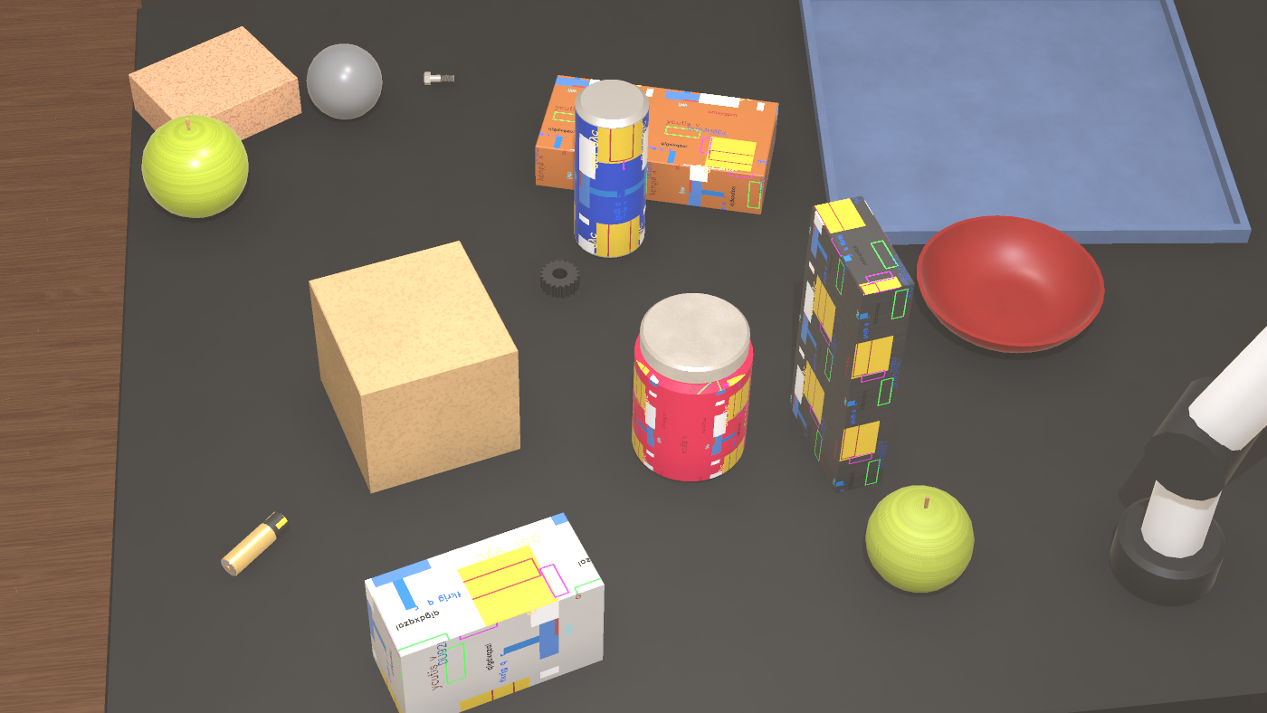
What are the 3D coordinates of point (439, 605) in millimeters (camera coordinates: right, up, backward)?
(-116, -148, -1256)

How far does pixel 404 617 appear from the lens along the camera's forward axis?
124.9 cm

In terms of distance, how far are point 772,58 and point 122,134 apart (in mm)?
1494

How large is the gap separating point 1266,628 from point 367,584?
22.63 inches

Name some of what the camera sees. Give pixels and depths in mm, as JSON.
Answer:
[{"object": "box", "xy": [487, 618], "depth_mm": 1250}, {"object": "jar", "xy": [691, 386], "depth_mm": 1360}]

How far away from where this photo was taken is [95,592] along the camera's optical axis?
2.429 meters

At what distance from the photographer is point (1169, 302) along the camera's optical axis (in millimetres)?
1561

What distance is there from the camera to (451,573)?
1273mm

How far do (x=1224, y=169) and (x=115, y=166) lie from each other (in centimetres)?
175.6

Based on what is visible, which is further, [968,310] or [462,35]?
[462,35]

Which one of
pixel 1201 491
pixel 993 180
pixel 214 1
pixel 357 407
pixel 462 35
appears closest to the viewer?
pixel 1201 491

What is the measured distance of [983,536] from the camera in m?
1.404

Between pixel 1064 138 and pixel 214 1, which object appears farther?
pixel 214 1

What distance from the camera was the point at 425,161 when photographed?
1.651 metres

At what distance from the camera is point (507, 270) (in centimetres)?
156.8

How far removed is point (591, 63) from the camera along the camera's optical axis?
1.739 m

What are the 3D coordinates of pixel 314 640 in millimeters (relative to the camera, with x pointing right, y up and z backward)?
(-202, -179, -1333)

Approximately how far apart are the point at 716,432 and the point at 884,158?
1.206 feet
